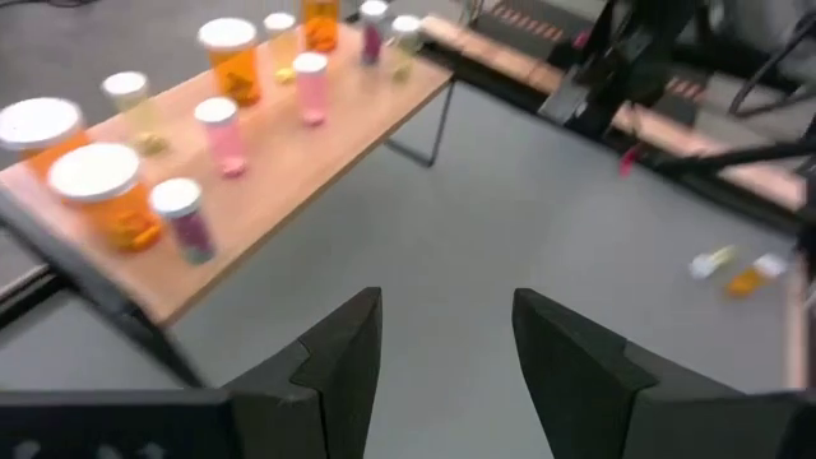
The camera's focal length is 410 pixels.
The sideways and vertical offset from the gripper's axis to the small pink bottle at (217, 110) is 15.4 cm left and 3.7 cm up.
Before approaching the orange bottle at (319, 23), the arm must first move 11.3 cm left and 11.8 cm up.
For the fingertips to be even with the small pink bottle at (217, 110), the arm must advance 21.8 cm.
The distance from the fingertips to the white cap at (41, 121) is 30.7 cm.
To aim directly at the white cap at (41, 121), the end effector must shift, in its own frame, up.
